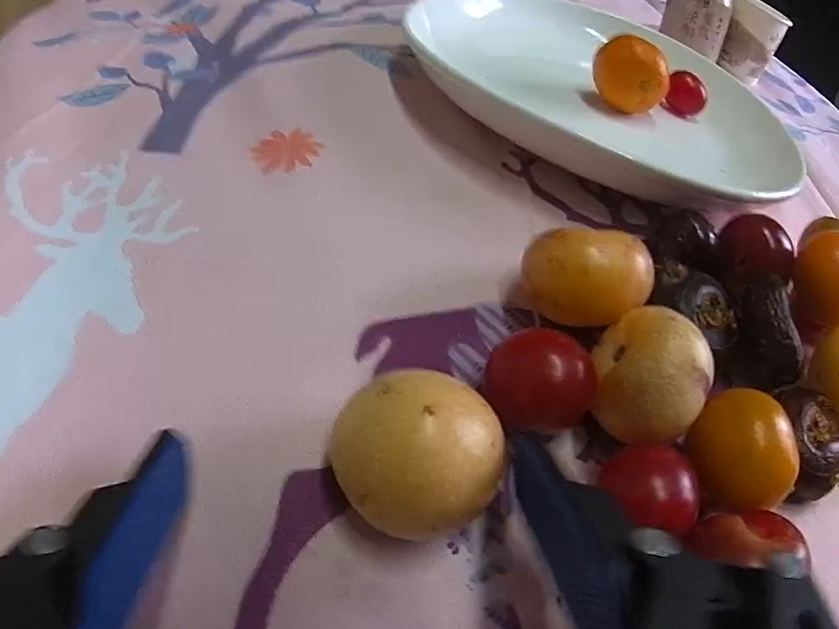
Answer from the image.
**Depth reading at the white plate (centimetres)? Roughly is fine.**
about 29cm

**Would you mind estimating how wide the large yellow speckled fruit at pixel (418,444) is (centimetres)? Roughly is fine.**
about 4cm

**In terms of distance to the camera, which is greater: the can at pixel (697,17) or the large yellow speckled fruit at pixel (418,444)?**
the can

